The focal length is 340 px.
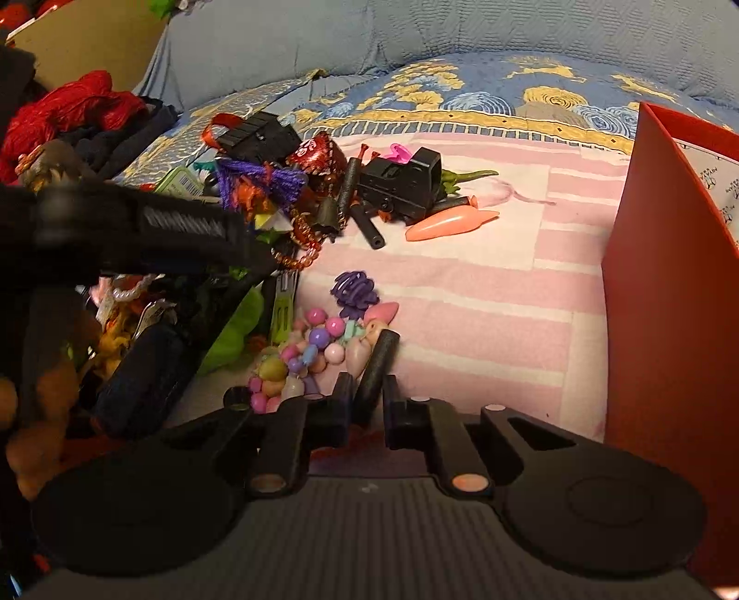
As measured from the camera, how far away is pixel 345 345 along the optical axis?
0.184 m

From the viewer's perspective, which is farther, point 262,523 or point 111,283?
point 111,283

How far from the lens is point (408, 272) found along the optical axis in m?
0.216

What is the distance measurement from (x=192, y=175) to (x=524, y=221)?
33.3cm

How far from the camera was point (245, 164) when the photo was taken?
0.215 metres

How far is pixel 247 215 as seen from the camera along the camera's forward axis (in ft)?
0.698

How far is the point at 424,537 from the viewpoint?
43 mm

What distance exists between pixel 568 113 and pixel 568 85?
0.100 m

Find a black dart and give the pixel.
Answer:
(376, 369)

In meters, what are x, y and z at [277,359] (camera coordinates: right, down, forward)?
(-0.050, 0.031, 0.175)

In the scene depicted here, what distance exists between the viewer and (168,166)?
485 millimetres

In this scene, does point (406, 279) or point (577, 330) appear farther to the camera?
point (406, 279)

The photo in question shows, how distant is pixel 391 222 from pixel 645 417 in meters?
0.207

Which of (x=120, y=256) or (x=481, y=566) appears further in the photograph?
(x=120, y=256)

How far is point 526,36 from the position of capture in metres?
0.545

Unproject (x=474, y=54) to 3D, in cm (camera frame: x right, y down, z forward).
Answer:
(21.1, -51.1, 55.8)

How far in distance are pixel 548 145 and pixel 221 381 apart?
0.344m

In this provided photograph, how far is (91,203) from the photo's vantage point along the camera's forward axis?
7.2 centimetres
